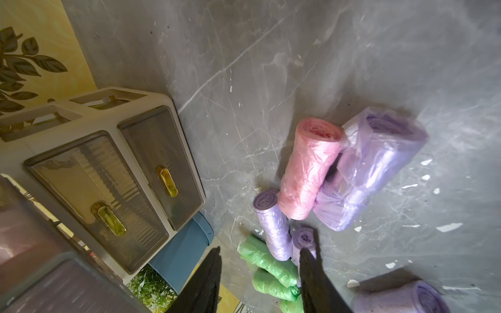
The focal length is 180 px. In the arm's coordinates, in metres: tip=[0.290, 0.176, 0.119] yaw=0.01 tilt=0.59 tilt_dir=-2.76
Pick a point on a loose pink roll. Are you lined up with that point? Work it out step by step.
Loose pink roll: at (309, 168)
Spot straight below the gripper: (307, 168)
Error right in the picture: about 0.001 m
Error up in the picture: about 0.001 m
Picture right, in the arm's axes = (cos(yaw), sin(yaw)) = (cos(0.01), sin(0.01)) = (1.000, 0.010)
Picture up, in the arm's axes = (-sin(yaw), cos(yaw)) = (-0.010, 1.000)
Move = error right * picture right + error up * picture up = 0.001 * (1.000, 0.010) + 0.001 * (-0.010, 1.000) = (0.001, 0.001) m
Goal = tip + move = (0.290, 0.176) + (0.001, 0.001) = (0.291, 0.177) m
Distance to move = sqrt(0.001^2 + 0.001^2) = 0.001 m
Lined up (within 0.02 m)? 0.001 < 0.02, so yes
